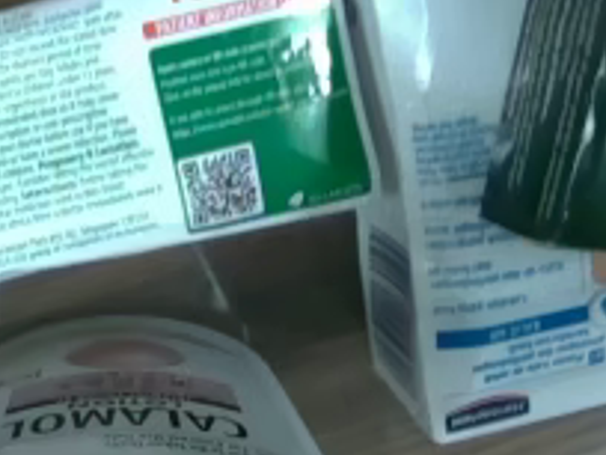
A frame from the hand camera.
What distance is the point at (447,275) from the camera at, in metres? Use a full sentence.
The point at (447,275) has a depth from the camera of 0.173 metres.
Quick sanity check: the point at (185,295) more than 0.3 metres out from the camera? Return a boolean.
False
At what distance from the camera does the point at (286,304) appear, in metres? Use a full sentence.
From the lens, the point at (286,304) is about 0.216 metres away.
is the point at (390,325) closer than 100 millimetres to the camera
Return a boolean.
False
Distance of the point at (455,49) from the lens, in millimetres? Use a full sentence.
The point at (455,49) lies at roughly 163 millimetres from the camera.
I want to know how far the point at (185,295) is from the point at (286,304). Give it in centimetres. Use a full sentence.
The point at (185,295) and the point at (286,304) sit about 2.3 centimetres from each other.
